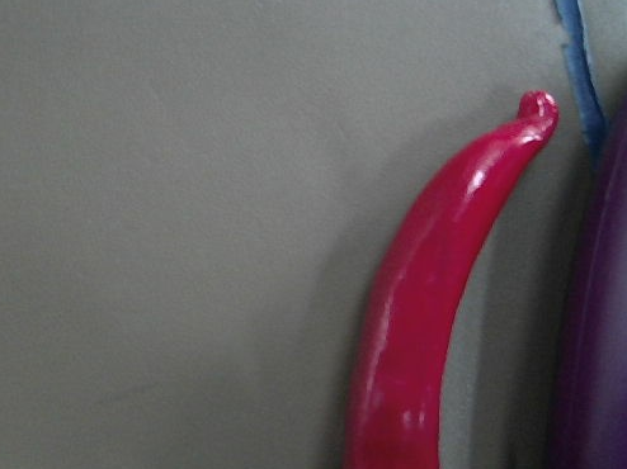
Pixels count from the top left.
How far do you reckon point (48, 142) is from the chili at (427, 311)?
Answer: ~10.3 cm
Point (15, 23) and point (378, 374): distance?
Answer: ~12.5 cm
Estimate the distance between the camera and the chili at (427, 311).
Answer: ~14.3 cm
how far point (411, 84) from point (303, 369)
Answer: ~8.4 cm
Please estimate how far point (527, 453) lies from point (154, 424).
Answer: ~10.2 cm
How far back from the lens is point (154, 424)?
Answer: ~15.5 cm
